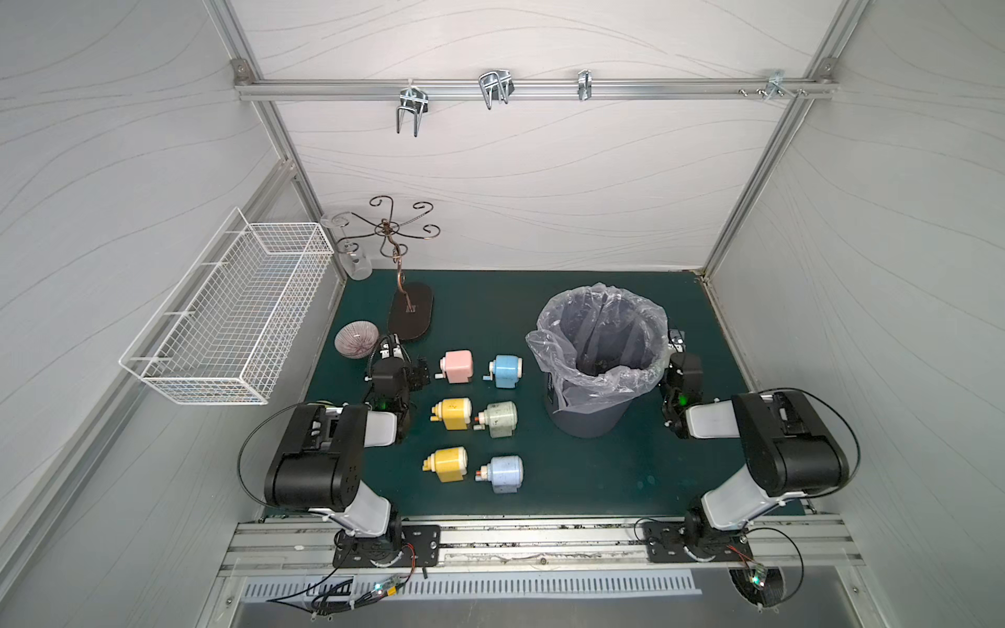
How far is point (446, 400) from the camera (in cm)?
86.7
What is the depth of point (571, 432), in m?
0.895
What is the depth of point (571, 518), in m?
0.781
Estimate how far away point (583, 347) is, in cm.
86.9
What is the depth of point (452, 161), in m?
0.977
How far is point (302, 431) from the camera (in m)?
0.491
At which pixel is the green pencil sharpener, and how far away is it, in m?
(501, 418), 0.834 m
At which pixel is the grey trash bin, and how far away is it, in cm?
(592, 422), 89.9 cm
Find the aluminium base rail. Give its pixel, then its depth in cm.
(252, 549), 76.0 cm
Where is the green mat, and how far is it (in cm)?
(517, 391), 99.4 cm
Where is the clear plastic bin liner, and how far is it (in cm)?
(596, 343), 86.8 cm
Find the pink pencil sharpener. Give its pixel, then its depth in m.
(456, 366), 0.936 m
